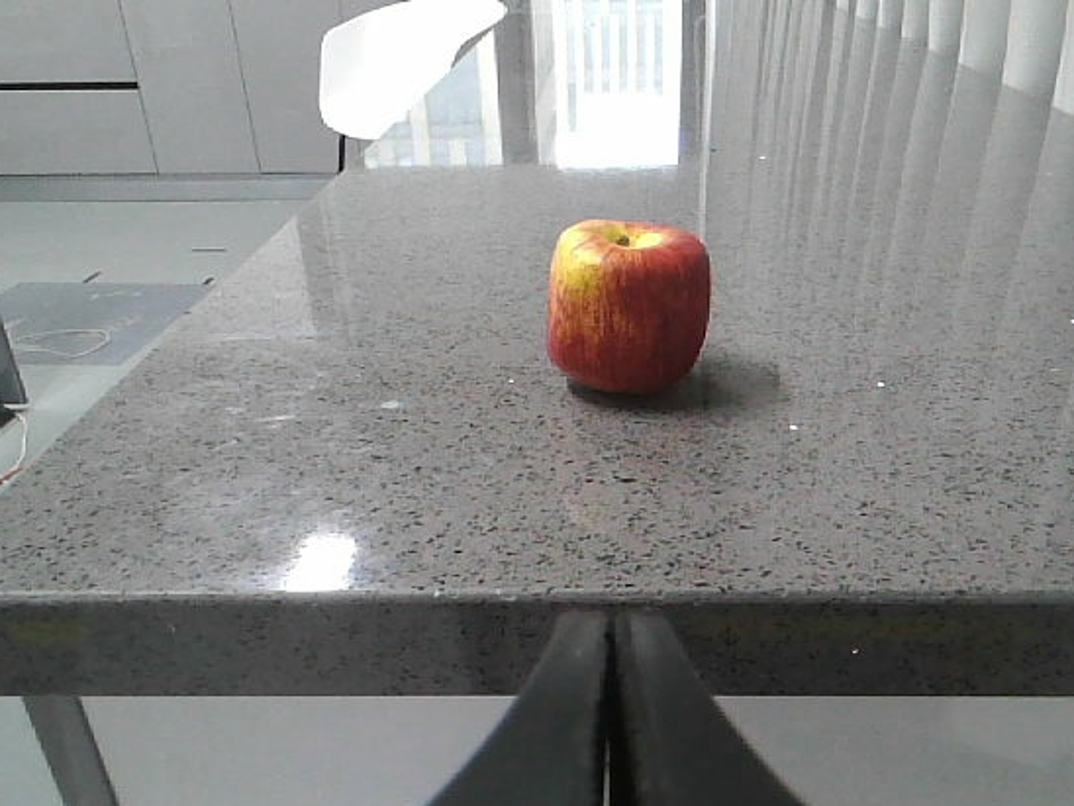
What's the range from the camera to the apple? Looks like 36.8 cm.
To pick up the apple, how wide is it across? 6.3 cm wide.
